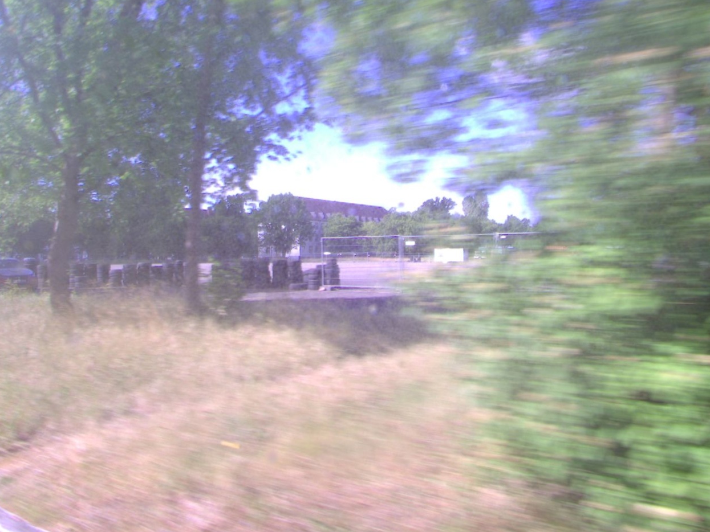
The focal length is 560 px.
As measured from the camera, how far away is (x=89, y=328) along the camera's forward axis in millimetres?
7514

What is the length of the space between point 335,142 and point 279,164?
8818mm

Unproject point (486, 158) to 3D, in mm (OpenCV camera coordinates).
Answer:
(622, -489, 2636)

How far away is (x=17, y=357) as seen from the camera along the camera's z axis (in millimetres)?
6664

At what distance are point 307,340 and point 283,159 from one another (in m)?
5.16

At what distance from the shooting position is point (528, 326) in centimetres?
275

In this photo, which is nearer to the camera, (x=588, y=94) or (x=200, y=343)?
(x=588, y=94)

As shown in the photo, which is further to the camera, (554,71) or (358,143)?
(358,143)

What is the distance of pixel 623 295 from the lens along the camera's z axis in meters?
2.43

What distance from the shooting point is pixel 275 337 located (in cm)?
688

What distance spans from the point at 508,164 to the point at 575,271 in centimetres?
56

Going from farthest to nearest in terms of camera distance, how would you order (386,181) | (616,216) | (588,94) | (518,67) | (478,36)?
(588,94) → (386,181) → (616,216) → (518,67) → (478,36)

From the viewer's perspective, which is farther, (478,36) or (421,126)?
(421,126)

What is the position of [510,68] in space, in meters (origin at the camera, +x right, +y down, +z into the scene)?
(0.48, -0.59, 1.73)

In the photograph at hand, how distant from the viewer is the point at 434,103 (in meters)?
3.29

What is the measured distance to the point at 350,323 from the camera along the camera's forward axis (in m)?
7.79

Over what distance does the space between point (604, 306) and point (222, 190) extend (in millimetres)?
9594

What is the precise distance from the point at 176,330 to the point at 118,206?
6.33 meters

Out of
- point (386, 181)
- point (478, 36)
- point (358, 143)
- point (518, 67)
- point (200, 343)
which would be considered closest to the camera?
point (478, 36)

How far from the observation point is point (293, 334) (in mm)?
7052

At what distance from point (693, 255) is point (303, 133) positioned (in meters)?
9.89

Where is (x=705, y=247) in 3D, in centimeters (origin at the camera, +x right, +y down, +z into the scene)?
(114, -6, 182)

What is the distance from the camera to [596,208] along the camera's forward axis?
194 cm
